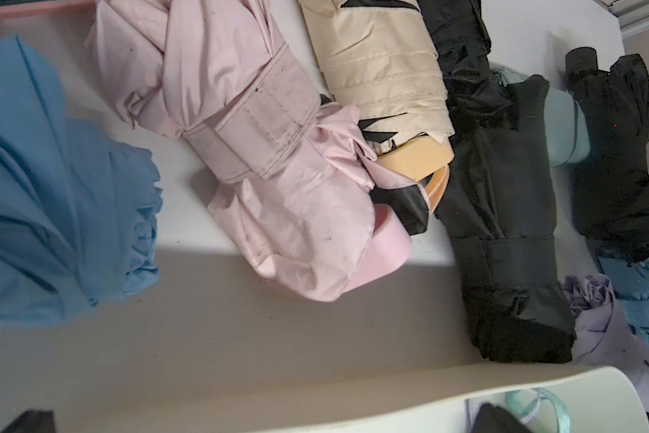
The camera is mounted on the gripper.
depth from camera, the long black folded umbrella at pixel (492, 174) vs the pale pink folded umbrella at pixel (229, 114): farther
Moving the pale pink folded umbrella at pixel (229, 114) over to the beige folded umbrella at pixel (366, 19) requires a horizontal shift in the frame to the right.
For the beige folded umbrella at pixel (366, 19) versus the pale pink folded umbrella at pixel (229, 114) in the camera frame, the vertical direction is up.
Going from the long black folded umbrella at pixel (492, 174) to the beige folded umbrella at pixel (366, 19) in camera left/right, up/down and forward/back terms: 9.0 centimetres left, 8.4 centimetres up and 3.3 centimetres back.
